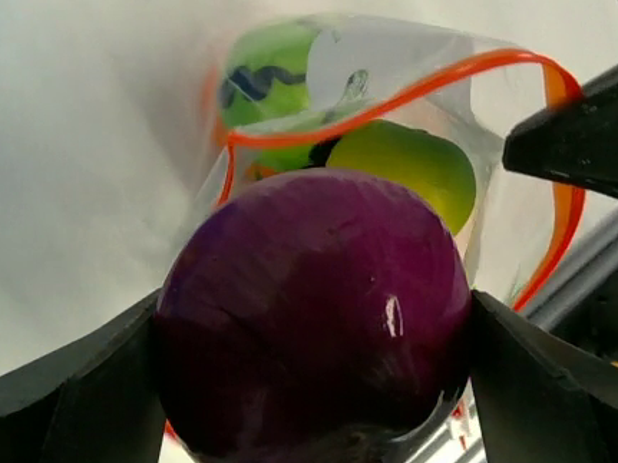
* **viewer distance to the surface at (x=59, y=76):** 35.6 cm.
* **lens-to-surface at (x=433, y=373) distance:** 11.3 cm.
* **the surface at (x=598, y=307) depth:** 54.1 cm.
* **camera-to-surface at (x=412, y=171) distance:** 21.9 cm.
